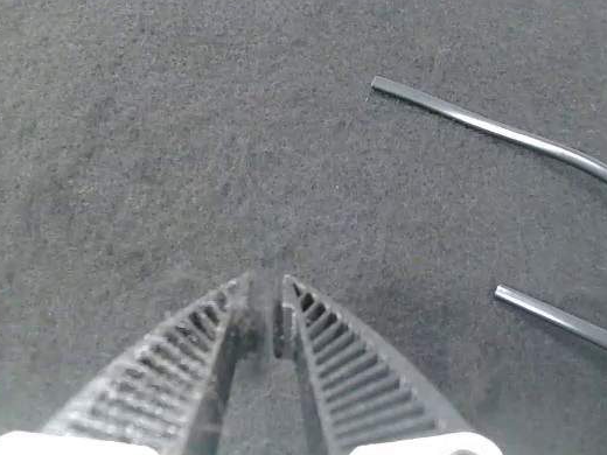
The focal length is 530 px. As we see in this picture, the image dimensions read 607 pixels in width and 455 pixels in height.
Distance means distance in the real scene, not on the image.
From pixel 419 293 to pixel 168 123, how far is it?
10.7cm

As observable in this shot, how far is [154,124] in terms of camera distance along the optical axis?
0.19 meters

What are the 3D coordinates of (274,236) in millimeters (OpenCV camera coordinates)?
(-9, 3, 174)

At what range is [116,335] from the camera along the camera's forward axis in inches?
6.54

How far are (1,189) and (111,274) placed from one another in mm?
55

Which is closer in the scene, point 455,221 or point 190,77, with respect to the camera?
point 455,221

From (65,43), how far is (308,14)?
0.10m

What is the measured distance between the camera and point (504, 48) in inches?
7.61

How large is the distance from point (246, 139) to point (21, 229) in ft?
0.27

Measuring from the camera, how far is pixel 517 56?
19.2 cm

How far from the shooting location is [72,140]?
7.56 inches

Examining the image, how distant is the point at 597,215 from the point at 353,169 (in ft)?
0.26

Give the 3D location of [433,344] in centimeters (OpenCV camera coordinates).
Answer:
(3.8, 3.4, 15.9)

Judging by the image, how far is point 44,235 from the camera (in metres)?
0.18

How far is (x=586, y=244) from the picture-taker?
0.17 metres

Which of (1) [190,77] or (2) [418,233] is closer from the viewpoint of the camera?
(2) [418,233]

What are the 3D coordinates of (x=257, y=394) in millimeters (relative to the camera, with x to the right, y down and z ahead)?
(-13, 49, 157)

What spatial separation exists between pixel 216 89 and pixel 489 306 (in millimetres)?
121

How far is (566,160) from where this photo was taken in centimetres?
17.6

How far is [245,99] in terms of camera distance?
0.634ft
